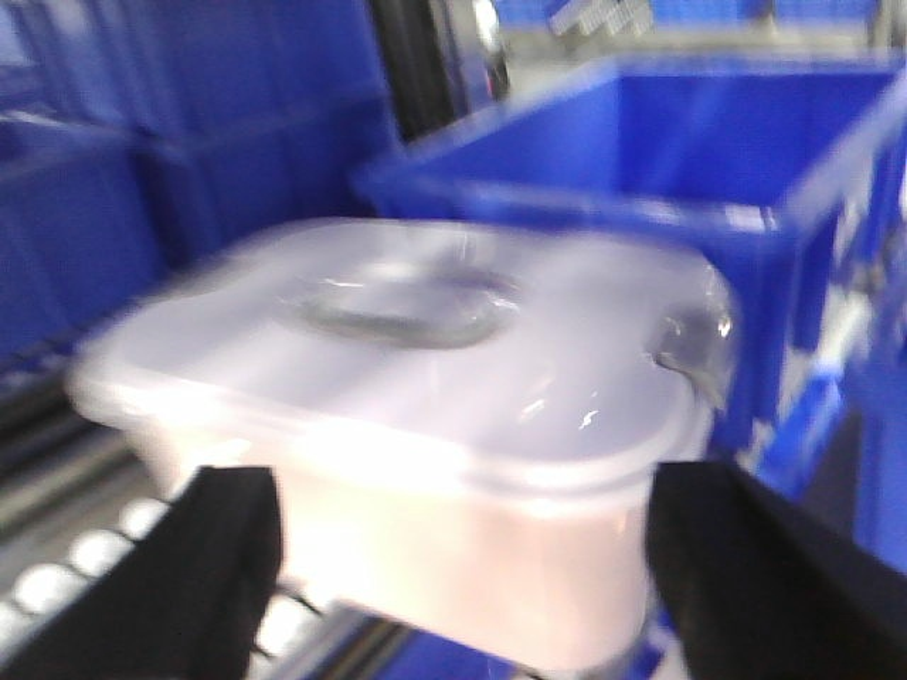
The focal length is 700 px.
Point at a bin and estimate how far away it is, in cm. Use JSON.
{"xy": [425, 384], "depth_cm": 29.6}
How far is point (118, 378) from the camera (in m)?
0.332
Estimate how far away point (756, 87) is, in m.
0.744
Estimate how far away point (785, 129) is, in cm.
74.6
